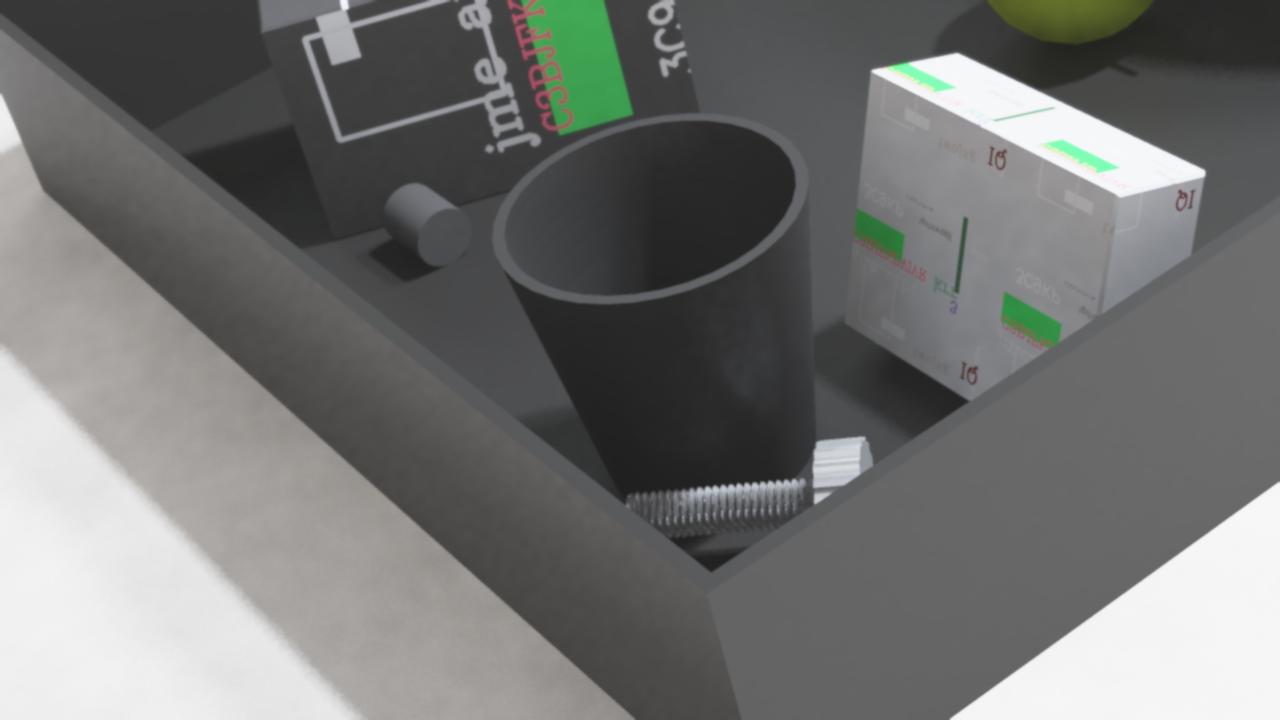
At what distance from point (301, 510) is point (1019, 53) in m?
0.261

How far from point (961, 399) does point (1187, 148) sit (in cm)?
11.8

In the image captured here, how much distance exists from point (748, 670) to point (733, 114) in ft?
0.954

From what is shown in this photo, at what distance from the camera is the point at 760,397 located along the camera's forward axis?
596 millimetres

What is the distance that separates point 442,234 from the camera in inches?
28.62

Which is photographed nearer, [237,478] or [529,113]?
[237,478]

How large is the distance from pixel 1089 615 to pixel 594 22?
0.827 feet

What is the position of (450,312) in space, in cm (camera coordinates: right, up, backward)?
(-5.4, 1.4, -71.3)

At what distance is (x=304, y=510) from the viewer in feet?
2.170

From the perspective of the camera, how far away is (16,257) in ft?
2.607

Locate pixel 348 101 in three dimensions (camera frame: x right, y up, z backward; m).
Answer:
(-0.085, 0.075, -0.729)

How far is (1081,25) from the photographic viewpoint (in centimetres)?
72.8

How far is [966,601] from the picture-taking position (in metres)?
0.540

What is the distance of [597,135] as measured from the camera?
62.4cm

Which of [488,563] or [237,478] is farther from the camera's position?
[237,478]

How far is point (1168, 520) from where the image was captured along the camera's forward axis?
0.570 meters

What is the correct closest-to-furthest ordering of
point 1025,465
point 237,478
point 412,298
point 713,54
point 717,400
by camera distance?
point 1025,465, point 717,400, point 237,478, point 412,298, point 713,54
